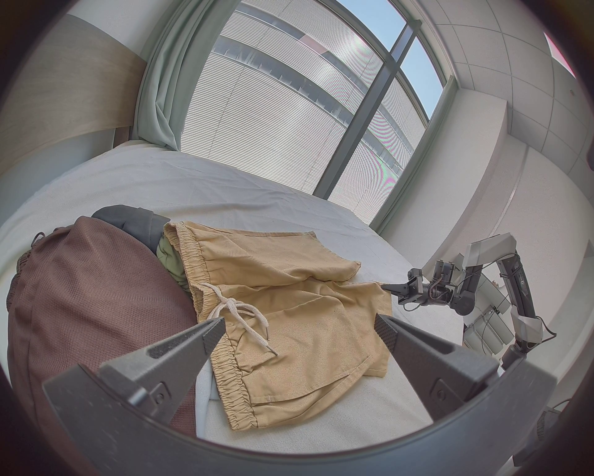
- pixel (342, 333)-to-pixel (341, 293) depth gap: 110 millimeters
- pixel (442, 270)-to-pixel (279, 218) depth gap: 271 millimeters
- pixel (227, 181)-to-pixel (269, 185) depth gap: 290 millimeters
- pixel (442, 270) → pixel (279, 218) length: 557 millimeters
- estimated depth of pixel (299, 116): 1071 millimeters
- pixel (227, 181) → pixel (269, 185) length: 334 millimeters
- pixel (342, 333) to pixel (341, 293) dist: 120 millimeters
